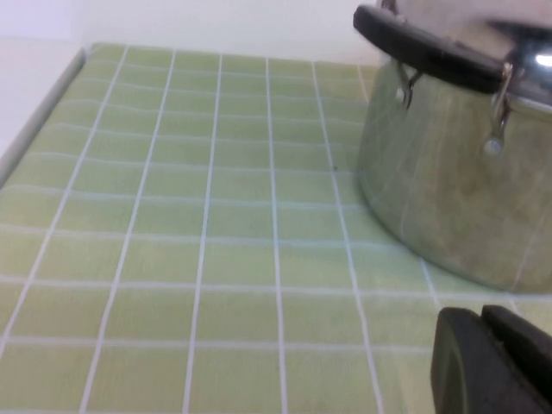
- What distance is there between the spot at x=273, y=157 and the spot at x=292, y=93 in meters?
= 0.124
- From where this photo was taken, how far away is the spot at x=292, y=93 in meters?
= 0.551
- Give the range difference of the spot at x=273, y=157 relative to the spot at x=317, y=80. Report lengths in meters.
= -0.122
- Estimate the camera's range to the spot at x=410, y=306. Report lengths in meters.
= 0.339
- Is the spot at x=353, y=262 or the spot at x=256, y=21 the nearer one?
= spot at x=353, y=262
